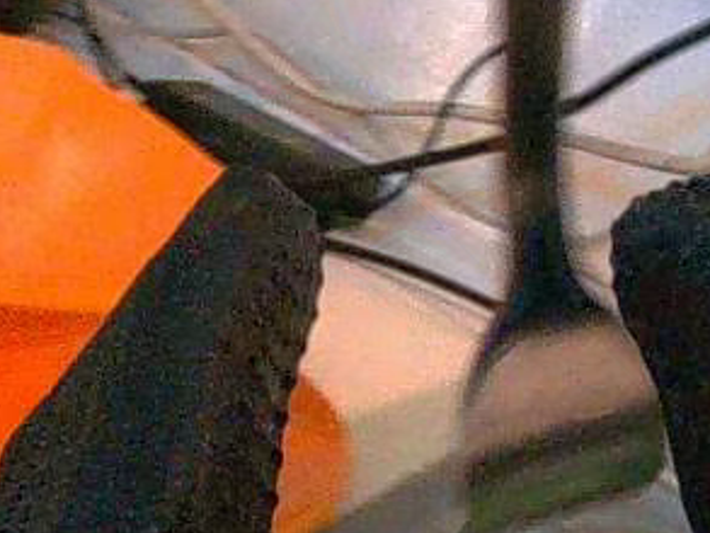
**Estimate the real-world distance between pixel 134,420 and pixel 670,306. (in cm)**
Around 5.2 cm.

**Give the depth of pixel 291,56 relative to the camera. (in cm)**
Roughly 55.7 cm from the viewpoint.

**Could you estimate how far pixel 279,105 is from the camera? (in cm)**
Its depth is about 54.5 cm.

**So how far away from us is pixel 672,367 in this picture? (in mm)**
Roughly 93 mm from the viewpoint.

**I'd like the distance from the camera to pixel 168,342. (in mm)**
About 72 mm.

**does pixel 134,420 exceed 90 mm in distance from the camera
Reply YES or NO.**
NO.

